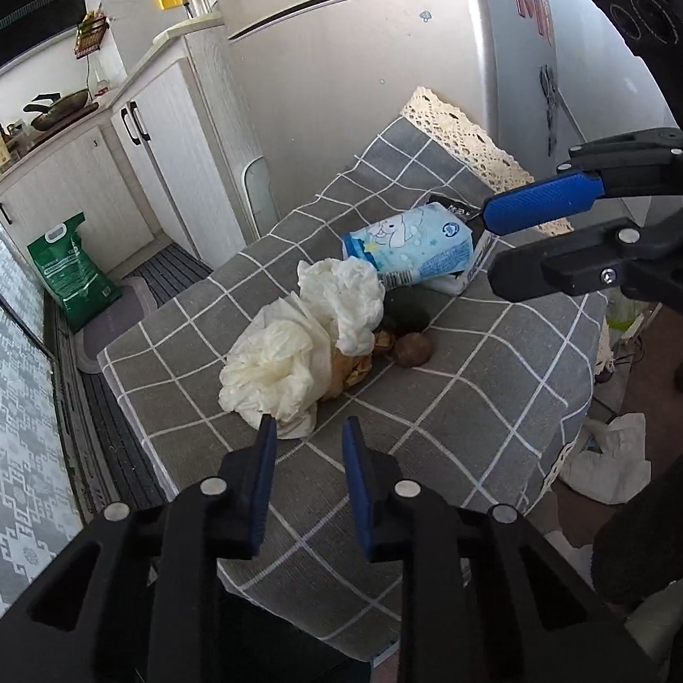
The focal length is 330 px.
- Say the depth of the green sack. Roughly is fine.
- 105 centimeters.
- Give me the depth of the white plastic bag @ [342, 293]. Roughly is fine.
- 16 centimeters.
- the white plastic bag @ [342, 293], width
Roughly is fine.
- 4 centimeters.
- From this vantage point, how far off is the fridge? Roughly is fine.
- 28 centimeters.
